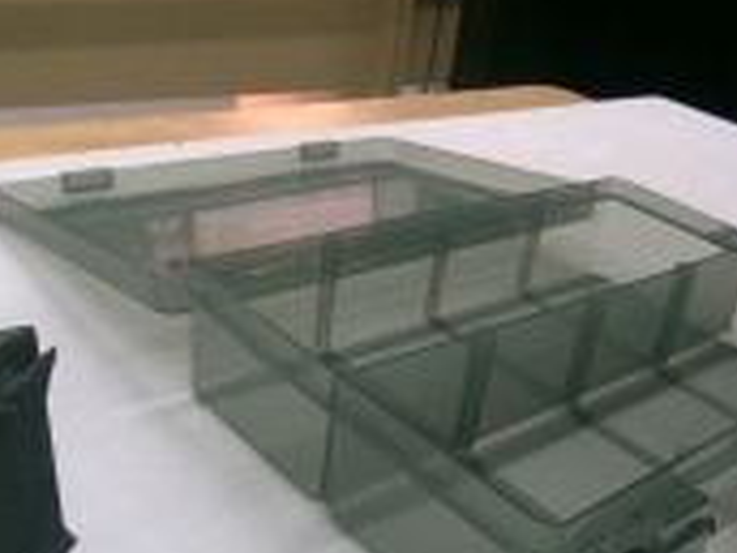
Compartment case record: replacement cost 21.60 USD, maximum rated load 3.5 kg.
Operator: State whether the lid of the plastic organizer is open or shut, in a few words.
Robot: It is open.
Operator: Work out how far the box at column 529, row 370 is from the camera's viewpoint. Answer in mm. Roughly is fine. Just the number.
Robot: 261
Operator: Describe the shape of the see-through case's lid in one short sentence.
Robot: The lid is a flat rectangle with a shallow raised rim.
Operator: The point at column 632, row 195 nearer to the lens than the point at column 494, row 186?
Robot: yes
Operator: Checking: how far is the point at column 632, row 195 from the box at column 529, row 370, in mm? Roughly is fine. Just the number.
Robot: 130
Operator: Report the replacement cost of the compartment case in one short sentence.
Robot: The compartment case's replacement cost is 21.60 USD.
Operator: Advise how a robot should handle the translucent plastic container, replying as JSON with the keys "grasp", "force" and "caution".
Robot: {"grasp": "pinch one of the outer side walls", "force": "gentle to moderate", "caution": "avoid pulling on the thin dividers or straining the hinged lid"}
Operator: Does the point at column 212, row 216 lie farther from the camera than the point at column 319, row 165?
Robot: no
